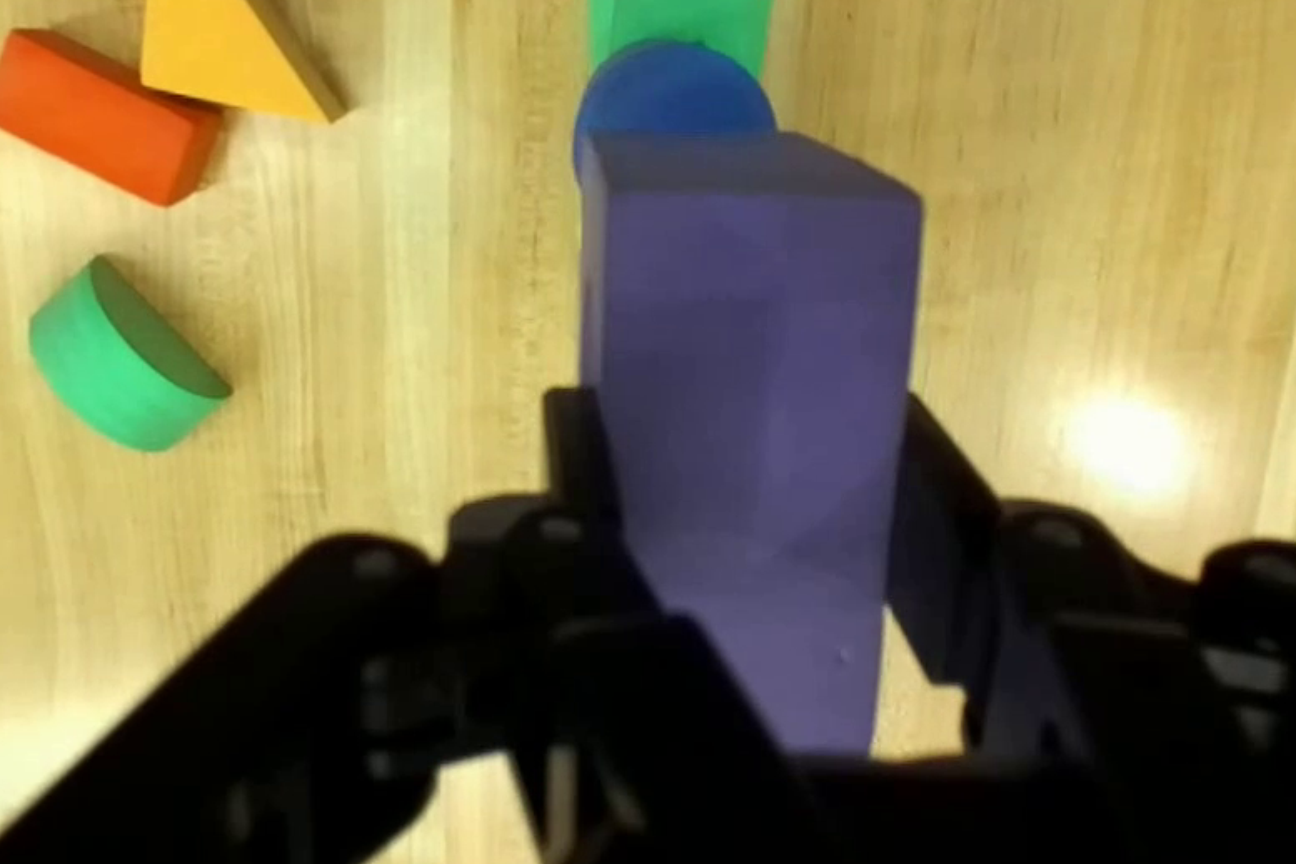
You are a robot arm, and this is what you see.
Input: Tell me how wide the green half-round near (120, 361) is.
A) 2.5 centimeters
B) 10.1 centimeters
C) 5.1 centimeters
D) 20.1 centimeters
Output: C) 5.1 centimeters
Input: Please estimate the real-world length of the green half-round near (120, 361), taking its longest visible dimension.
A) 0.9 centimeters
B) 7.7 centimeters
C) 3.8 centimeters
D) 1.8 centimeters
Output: B) 7.7 centimeters
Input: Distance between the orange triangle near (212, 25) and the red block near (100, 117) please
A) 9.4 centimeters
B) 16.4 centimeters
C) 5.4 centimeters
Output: C) 5.4 centimeters
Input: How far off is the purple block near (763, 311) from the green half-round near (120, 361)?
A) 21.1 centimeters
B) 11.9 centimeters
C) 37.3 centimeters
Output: C) 37.3 centimeters
